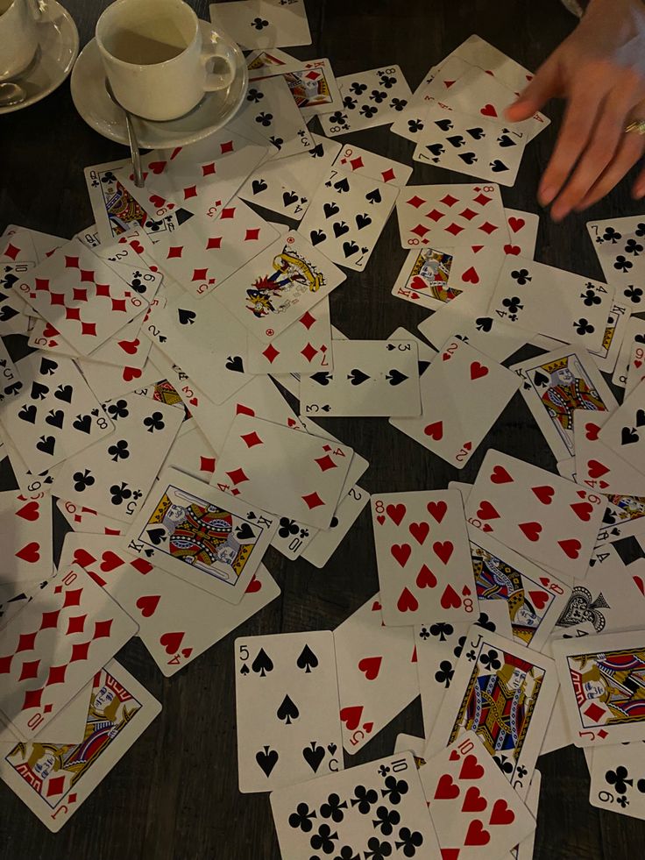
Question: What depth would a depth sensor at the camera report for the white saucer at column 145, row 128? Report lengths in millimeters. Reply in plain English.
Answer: Around 833 mm.

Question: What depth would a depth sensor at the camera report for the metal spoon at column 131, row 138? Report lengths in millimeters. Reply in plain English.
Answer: Around 822 mm.

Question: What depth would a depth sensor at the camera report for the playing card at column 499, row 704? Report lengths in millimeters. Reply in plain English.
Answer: Around 740 mm.

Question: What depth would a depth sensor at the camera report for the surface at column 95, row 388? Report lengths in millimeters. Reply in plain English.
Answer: Around 812 mm.

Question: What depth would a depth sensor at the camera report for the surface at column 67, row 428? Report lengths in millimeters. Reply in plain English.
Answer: Around 799 mm.

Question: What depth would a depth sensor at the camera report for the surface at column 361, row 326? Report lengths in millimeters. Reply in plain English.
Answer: Around 837 mm.

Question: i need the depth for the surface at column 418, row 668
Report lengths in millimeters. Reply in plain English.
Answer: Estimated at 745 mm.

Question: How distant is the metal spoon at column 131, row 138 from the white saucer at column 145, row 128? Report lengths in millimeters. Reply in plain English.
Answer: Straight line: 17 mm.

